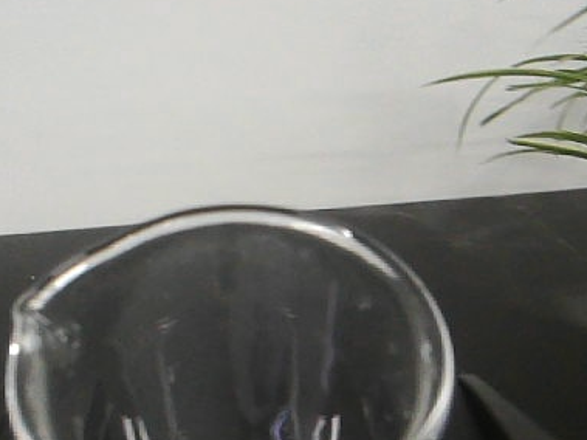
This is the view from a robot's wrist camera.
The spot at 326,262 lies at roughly 12 cm from the camera.
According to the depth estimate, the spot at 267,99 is 88 cm from the camera.
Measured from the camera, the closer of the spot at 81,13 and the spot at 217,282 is the spot at 217,282.
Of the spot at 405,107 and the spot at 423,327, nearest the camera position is the spot at 423,327.
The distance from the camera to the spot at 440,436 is 10 cm.
